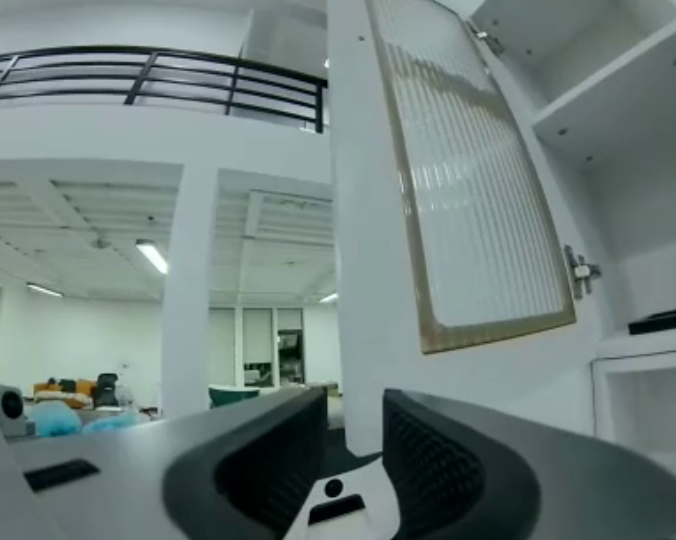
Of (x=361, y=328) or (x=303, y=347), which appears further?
(x=303, y=347)

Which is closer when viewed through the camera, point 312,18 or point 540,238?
point 540,238

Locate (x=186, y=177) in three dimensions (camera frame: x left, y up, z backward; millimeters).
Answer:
(920, 548, -1467)

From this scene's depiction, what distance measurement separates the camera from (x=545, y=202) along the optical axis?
0.251m

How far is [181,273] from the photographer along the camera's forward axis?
1356mm

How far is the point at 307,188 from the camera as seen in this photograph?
1844 millimetres

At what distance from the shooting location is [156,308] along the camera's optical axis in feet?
14.095

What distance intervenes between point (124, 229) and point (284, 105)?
2.174 metres

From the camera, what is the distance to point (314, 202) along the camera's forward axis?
2.368m

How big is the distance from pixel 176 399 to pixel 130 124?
5.488 feet

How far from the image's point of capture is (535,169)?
0.265 metres

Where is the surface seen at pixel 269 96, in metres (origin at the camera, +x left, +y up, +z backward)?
(0.610, 1.496, -2.054)

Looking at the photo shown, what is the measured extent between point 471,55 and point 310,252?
3.237 meters

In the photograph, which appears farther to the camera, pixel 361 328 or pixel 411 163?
pixel 411 163

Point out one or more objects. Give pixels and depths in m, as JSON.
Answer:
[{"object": "hinge", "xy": [576, 273], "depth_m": 0.237}]

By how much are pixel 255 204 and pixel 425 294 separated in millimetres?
2210

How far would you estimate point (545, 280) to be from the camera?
8.32 inches

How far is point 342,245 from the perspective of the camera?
0.487 ft
